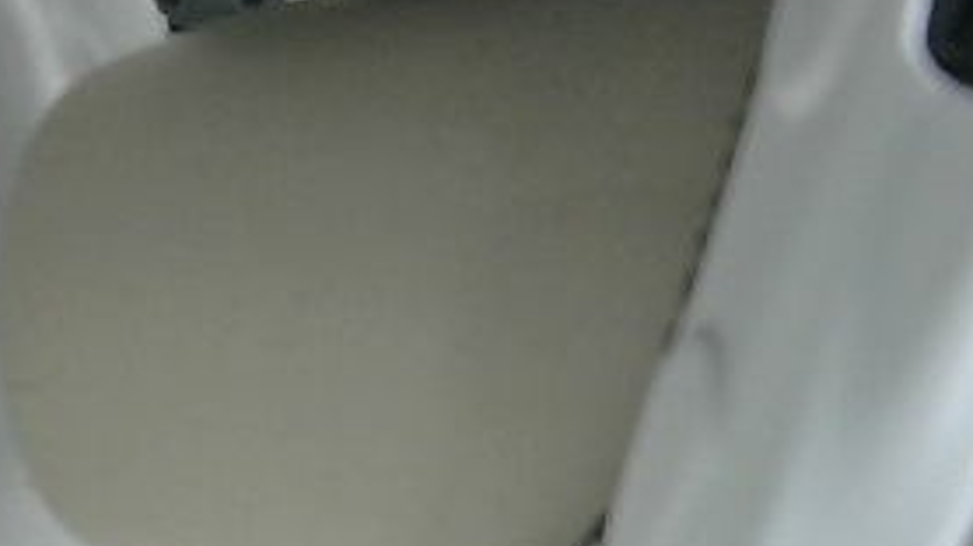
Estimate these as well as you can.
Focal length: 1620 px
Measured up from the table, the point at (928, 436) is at 10.2 cm.
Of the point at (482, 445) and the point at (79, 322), the point at (482, 445) is higher.
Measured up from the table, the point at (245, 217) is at 5.6 cm.
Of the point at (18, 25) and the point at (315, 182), the point at (315, 182) is higher.
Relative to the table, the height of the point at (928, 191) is 10.3 cm.
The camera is 10.0 cm above the table.
